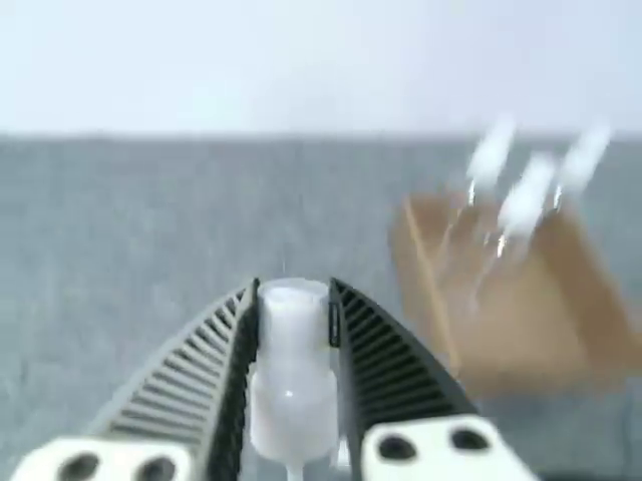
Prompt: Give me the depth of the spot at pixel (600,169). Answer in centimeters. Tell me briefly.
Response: About 61.0 cm.

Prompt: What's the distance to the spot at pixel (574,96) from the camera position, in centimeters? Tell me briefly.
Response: Close to 56.1 cm.

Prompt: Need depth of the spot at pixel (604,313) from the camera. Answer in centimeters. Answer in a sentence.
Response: I'd say 37.9 cm.

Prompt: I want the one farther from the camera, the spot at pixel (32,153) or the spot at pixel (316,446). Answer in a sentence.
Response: The spot at pixel (32,153) lies farther out.

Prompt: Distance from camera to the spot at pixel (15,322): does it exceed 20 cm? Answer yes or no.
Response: Yes

